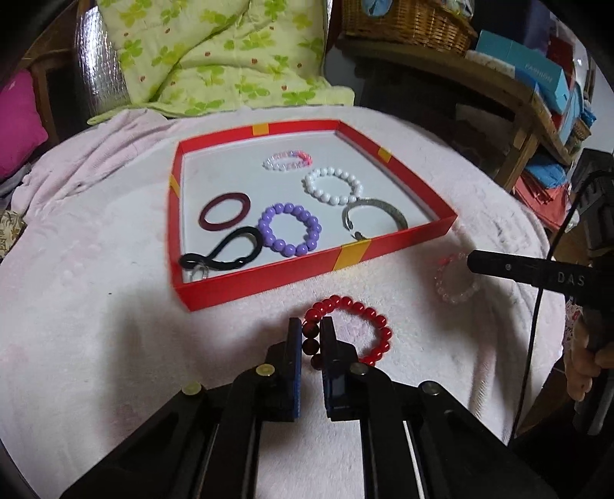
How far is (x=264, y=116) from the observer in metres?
0.441

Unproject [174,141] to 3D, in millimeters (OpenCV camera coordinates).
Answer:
(-259, -240, 364)

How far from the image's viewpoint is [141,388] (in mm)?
113

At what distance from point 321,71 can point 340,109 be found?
1.184 ft

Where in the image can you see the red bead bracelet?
(368, 326)

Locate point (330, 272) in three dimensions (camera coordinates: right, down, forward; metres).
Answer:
(0.018, 0.007, 0.181)

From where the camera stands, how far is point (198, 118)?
441 millimetres

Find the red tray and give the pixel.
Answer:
[403,238]

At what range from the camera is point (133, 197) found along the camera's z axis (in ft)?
0.771

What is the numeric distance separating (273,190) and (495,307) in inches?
10.15

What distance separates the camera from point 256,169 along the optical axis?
0.866 feet

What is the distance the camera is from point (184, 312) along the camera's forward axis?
15.4 cm

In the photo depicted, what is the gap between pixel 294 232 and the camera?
0.201 meters

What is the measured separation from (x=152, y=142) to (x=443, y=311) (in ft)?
1.822

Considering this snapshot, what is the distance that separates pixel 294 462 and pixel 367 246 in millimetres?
155

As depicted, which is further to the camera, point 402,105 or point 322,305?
point 402,105

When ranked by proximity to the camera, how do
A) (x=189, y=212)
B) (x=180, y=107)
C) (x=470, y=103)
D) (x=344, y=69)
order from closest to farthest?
(x=189, y=212), (x=180, y=107), (x=470, y=103), (x=344, y=69)

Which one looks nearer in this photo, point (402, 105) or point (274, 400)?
point (274, 400)

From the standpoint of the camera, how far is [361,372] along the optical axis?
0.241ft
